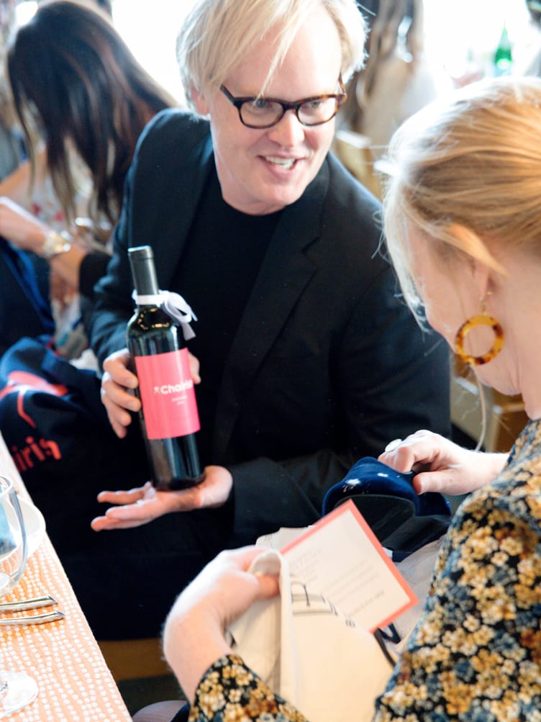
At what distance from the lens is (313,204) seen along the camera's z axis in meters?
1.41

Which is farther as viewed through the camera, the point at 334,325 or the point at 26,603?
the point at 334,325

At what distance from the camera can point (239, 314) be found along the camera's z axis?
4.92 ft

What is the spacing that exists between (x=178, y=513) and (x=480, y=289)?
2.76ft

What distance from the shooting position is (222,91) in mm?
1341

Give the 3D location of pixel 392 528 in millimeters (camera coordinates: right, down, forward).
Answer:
(152, 209, 1017)

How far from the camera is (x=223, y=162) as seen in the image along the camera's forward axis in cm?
145

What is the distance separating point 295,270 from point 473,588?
78 cm

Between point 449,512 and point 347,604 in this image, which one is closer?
point 347,604

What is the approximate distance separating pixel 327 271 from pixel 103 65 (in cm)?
118

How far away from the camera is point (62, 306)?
2176 millimetres

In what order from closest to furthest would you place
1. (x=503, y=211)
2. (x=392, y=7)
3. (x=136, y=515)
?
(x=503, y=211)
(x=136, y=515)
(x=392, y=7)

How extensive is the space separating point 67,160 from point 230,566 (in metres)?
1.78

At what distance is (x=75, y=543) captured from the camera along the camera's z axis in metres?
1.53

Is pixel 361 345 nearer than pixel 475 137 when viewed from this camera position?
No

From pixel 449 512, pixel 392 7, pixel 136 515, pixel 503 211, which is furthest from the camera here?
pixel 392 7

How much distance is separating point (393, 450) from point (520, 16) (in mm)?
2692

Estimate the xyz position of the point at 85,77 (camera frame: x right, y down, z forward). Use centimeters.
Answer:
(-50, -77, 222)

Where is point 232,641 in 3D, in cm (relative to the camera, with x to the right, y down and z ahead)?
(-4, 28, 82)

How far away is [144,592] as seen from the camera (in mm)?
1495

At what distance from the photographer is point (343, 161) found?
2484 millimetres

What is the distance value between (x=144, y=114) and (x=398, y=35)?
3.73 ft

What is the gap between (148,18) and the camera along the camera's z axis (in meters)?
3.29
